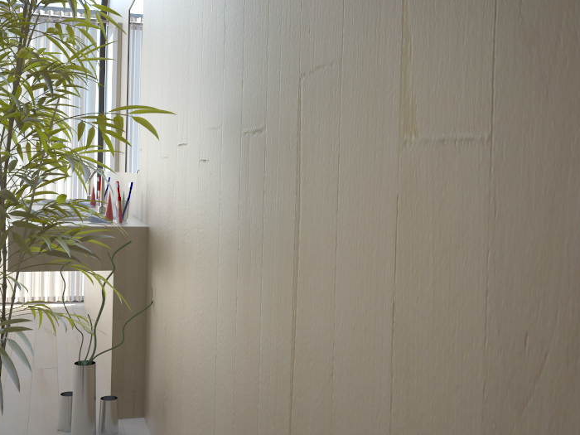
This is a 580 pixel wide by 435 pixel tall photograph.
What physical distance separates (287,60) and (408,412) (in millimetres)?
651

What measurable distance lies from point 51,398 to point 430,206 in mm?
2804

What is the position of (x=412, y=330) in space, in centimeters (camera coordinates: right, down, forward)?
(13, 12, 82)

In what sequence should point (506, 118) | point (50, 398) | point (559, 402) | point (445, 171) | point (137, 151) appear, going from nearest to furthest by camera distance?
point (559, 402) < point (506, 118) < point (445, 171) < point (50, 398) < point (137, 151)

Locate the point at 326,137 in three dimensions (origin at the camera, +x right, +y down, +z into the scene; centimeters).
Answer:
(5, -12, 107)

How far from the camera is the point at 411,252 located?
82 cm

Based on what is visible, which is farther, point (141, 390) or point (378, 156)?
point (141, 390)

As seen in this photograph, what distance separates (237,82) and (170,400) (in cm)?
122

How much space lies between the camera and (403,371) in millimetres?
838

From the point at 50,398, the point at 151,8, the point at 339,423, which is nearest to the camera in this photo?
the point at 339,423

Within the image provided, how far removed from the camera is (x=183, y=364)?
2.15 m

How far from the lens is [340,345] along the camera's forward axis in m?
1.01

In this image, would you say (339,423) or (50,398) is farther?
(50,398)

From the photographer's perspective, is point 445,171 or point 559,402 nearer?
point 559,402

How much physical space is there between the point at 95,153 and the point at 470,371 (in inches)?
591

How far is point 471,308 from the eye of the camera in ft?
2.31

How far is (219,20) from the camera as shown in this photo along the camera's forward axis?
1.75 metres

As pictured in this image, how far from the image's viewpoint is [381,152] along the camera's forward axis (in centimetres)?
89

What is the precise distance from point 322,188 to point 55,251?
926mm

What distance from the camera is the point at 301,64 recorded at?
1.18 metres

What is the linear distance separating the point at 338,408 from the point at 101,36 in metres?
4.80

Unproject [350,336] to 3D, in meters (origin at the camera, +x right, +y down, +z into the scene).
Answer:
(0.08, 0.16, 0.98)

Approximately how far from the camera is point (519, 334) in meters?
0.63
